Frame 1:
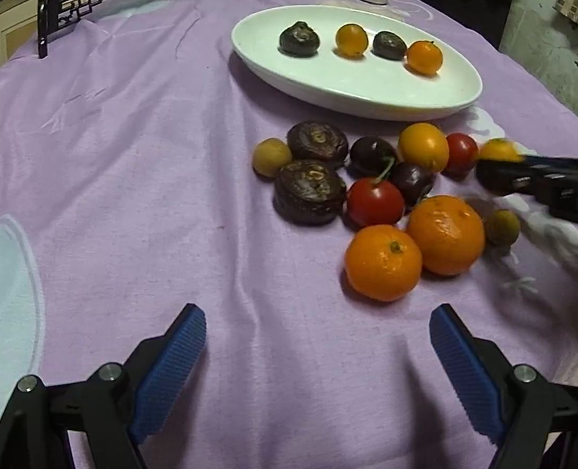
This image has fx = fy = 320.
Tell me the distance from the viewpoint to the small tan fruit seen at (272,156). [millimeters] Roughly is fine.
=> about 187 mm
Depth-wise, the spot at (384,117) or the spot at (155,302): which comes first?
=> the spot at (155,302)
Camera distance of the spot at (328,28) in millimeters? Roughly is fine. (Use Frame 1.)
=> about 344 mm
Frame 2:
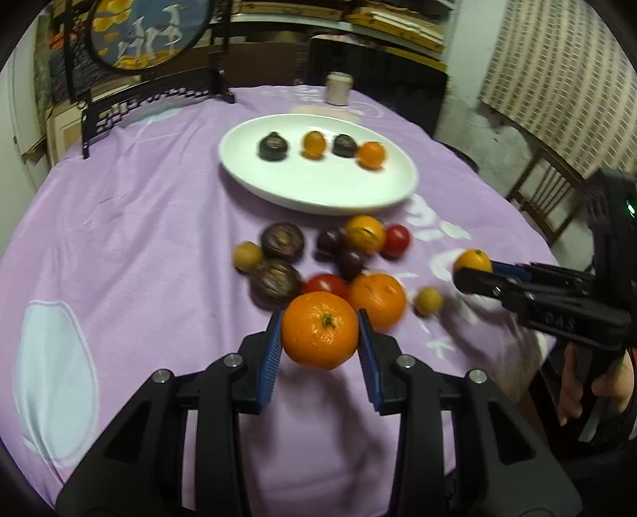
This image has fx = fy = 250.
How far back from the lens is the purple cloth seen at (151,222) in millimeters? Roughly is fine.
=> about 206 mm
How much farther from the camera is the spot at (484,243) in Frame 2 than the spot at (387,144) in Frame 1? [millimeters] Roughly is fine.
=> 74 mm
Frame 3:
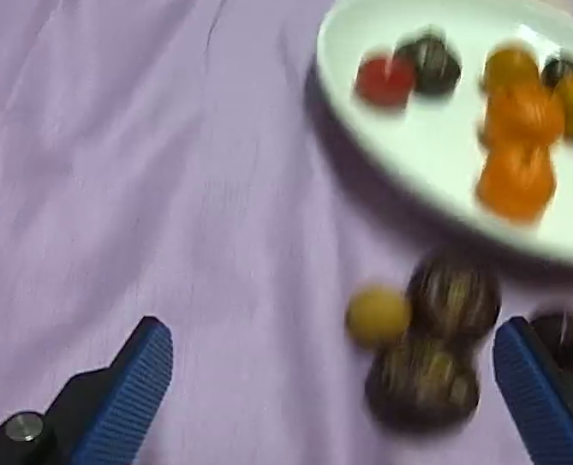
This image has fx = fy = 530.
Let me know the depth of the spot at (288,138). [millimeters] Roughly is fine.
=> about 267 mm
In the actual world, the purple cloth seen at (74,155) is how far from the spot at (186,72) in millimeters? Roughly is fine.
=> about 87 mm
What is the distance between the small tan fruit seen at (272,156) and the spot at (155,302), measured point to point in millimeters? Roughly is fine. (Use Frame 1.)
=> about 105 mm
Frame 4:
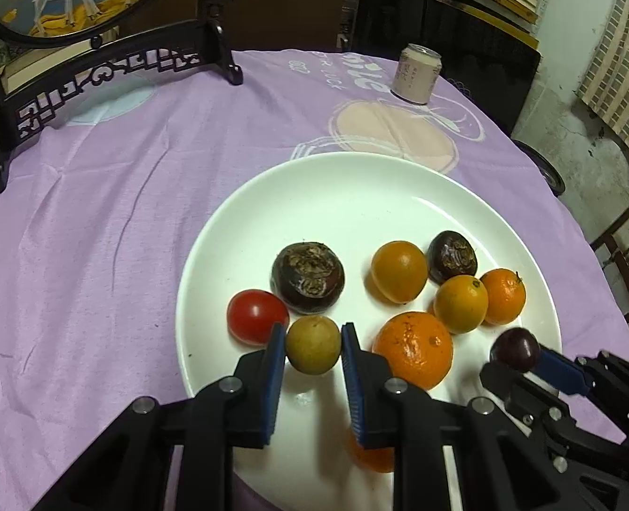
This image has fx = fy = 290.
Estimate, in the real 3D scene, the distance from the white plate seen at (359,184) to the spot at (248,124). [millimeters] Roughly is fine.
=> about 152 mm
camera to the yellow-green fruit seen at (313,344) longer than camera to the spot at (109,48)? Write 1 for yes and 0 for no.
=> 0
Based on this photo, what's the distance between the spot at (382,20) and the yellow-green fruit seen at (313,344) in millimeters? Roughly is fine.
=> about 2934 mm
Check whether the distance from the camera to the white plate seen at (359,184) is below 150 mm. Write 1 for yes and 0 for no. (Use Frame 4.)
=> 0
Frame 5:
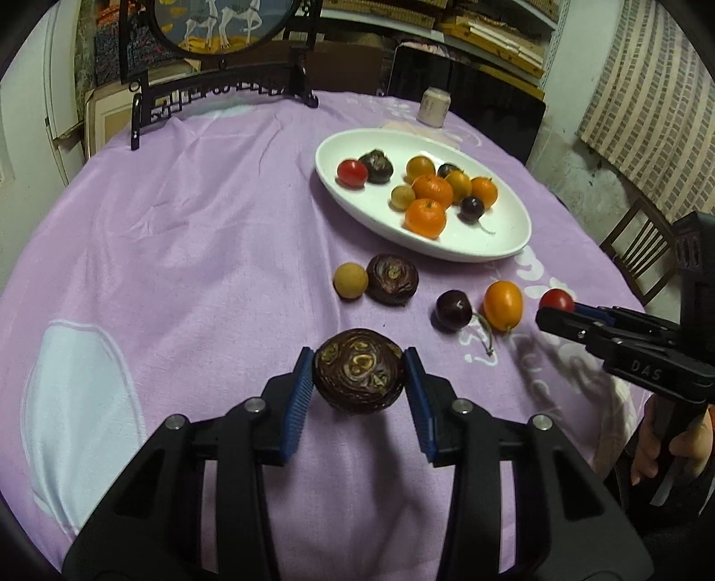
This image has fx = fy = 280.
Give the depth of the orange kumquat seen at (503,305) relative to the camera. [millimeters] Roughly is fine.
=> about 184 mm
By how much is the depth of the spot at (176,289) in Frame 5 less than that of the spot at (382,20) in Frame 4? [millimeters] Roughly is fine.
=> 1788 mm
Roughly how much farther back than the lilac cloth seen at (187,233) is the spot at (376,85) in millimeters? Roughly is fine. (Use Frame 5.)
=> about 825 mm
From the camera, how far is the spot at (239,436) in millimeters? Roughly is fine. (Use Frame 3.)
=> about 172 mm
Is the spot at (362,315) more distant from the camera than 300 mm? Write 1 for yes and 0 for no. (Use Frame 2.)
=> 0
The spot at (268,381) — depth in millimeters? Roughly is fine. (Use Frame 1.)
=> about 124 mm
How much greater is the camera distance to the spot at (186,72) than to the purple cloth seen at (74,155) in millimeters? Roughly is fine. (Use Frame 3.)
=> about 49 mm
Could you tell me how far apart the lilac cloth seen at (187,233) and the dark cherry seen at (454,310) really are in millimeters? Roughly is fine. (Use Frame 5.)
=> about 223 mm
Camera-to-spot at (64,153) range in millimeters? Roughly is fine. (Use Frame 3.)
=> about 243 mm
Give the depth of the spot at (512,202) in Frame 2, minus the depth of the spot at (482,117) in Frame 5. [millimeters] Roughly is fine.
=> -213 mm
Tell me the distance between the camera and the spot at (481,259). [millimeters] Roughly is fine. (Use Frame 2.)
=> about 161 mm
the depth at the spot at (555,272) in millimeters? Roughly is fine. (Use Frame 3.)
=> about 230 mm
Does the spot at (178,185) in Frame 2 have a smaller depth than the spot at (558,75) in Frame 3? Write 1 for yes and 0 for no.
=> 1
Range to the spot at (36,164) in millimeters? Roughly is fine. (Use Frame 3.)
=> about 237 mm
